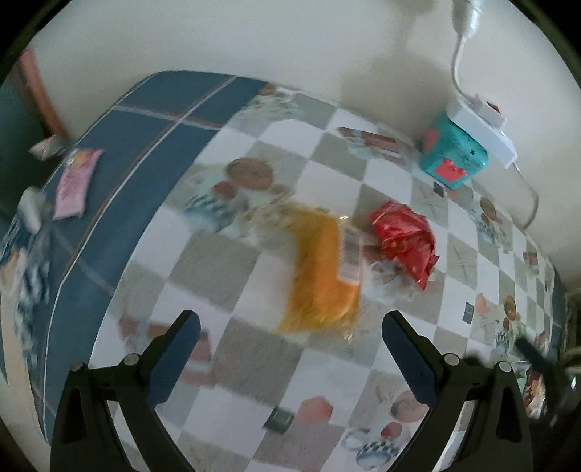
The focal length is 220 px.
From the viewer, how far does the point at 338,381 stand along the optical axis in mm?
162

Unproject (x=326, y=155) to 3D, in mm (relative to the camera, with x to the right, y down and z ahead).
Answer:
(43, -110, 243)

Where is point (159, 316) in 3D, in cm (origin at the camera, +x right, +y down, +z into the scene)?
(-11.1, 5.7, 16.1)

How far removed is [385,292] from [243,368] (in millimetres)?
143

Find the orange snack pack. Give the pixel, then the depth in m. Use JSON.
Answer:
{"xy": [321, 270], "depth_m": 0.149}

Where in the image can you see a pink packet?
[74, 183]

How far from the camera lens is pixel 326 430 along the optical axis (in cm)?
14.4

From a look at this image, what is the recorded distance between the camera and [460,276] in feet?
0.69

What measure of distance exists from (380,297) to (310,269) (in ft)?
0.28

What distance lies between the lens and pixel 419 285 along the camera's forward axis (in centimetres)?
17.1

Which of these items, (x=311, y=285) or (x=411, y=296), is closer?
(x=311, y=285)

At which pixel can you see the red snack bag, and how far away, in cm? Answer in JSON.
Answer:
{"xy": [402, 239], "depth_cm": 18.5}

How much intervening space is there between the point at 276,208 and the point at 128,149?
222mm

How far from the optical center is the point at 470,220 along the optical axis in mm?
247

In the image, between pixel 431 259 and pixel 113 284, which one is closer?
pixel 113 284

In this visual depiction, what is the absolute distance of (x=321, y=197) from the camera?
220 mm

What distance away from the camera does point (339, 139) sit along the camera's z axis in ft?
0.84

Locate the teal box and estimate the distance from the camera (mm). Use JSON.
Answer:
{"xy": [451, 158], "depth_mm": 213}

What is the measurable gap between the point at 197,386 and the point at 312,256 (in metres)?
0.14

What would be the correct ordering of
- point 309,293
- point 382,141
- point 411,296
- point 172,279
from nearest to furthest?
point 309,293
point 172,279
point 411,296
point 382,141

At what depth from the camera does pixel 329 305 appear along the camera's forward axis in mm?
146
